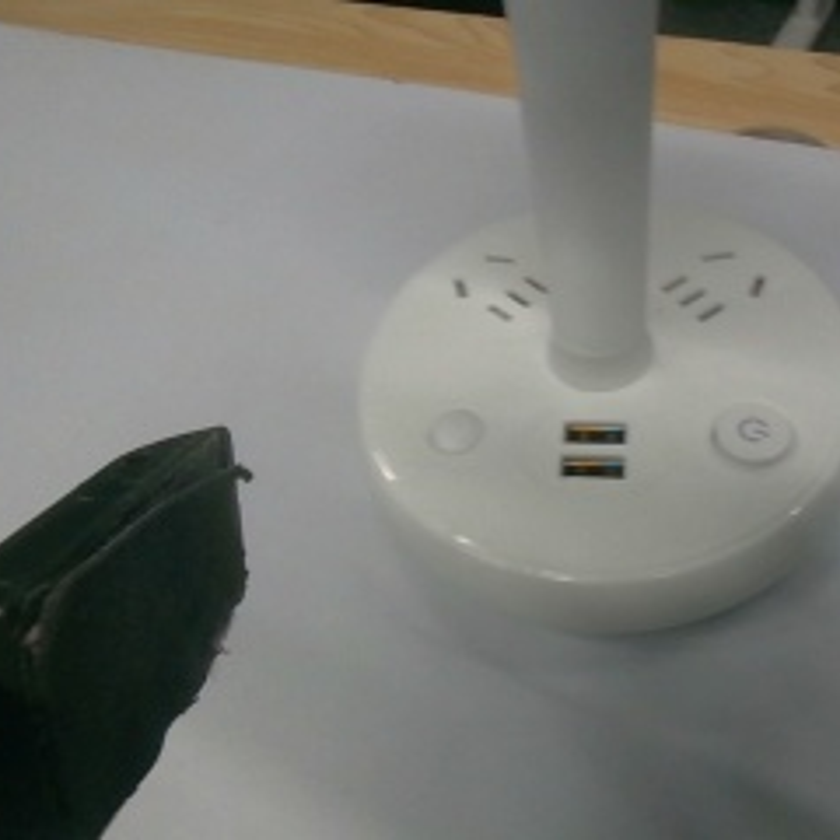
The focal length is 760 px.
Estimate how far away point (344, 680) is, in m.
0.167
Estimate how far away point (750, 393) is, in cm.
16.4
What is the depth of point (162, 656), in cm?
7.1
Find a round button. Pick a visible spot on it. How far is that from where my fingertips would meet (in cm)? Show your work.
Where the fingertips would meet: pixel (580, 463), depth ≈ 11.2 cm
Round button: pixel (750, 428), depth ≈ 15.8 cm
Ahead = object depth − fingertip depth = 15.8 − 11.2 = 4.6 cm
Right of the fingertips ≈ 3.9 cm
Down from the fingertips ≈ -0.5 cm
Straight-line distance = √(ahead² + right² + down²) = √(4.6² + 3.9² + (-0.5)²) = 6.1 cm
